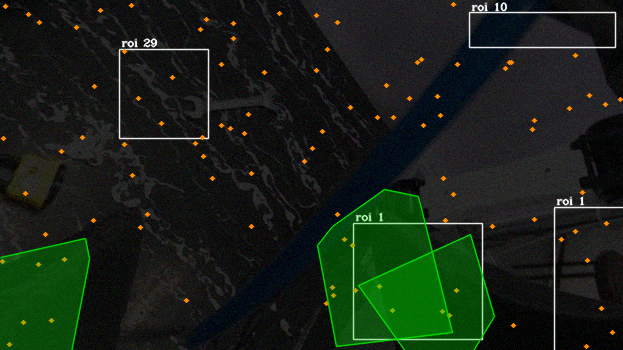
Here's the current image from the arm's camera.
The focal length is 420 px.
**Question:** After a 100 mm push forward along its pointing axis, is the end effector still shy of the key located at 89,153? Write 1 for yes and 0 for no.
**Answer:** 1

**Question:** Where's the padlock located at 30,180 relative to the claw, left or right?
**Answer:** Left.

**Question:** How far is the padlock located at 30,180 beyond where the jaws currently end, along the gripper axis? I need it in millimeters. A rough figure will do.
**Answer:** 171 mm.

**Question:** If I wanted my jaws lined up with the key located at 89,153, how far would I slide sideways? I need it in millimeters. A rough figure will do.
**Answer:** 193 mm left.

